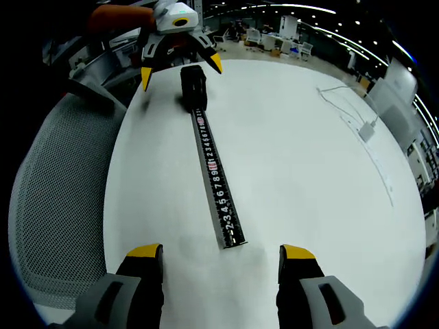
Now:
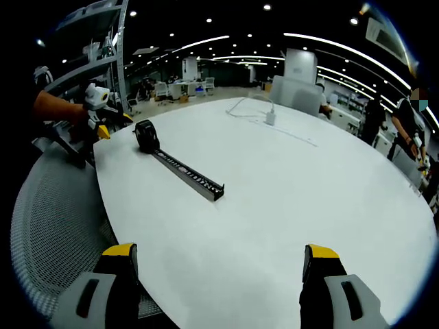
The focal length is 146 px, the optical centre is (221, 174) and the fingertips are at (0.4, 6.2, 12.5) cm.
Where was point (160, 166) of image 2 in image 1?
[191, 137]
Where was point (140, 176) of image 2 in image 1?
[164, 140]
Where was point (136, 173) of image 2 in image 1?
[162, 134]
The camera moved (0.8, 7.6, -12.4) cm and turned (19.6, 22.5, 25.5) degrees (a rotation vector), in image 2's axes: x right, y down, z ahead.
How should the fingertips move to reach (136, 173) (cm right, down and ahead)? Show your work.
Match in image 1: (162, 134)
Lens distortion: large, but it mostly cancels out here
Corrected for the turn = (162, 134) rotated by (-19.6, -22.5, -25.5) degrees = (75, 233)
Disparity in x = 75 - 136 = -61 px
Pixels from centre = 75 - 221 = -146 px
Depth = (focal length · move right - pixels from centre · move ahead) / disparity = (146 · 0.8 - (-146) · (-12.4)) / (-61) = (116.8 - 1810.4) / (-61) = -1693.6 / (-61) = 27.8 cm
Right of the camera ≈ -18.4 cm
Down from the camera ≈ -0.1 cm
Offset = (right, down, depth) - fingertips = (-18.4, -0.1, 27.8) - (0.4, 6.2, 12.5) = (-18.8, -6.3, 15.3) cm
Between the fingers? no
